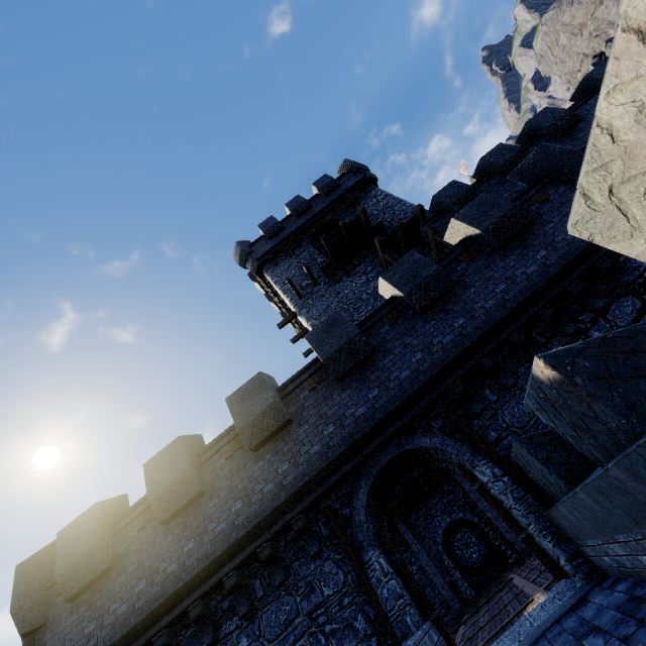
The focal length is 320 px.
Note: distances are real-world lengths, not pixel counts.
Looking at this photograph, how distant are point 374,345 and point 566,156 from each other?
27.1 feet

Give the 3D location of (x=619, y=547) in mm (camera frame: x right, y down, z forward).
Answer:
(3653, 2769, 3982)

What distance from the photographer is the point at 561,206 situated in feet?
31.2

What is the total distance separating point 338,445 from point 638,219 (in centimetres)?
749

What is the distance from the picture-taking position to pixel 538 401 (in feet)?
12.5

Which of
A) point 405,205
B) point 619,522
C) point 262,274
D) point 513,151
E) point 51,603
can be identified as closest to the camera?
point 619,522

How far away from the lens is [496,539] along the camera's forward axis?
781 inches

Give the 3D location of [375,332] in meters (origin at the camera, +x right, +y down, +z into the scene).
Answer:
(1.56, 0.28, 9.52)

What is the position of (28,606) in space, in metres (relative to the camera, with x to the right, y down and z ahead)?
(-7.79, 7.49, 8.55)

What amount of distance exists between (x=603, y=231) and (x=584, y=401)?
1956 mm

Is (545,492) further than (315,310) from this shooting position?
No

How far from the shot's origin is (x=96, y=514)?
29.9ft

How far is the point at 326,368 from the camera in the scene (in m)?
9.47

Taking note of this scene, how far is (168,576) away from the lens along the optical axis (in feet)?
25.8

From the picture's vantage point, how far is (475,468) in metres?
7.06

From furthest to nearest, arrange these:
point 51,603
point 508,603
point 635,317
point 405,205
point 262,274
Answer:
point 262,274 > point 405,205 > point 508,603 > point 51,603 > point 635,317

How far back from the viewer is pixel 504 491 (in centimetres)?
655

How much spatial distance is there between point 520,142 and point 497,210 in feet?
34.1

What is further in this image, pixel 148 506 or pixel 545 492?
pixel 148 506

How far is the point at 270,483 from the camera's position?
820cm

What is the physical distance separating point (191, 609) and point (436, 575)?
1604 centimetres

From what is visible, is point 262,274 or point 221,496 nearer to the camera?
point 221,496

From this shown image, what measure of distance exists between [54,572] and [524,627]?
11955 millimetres
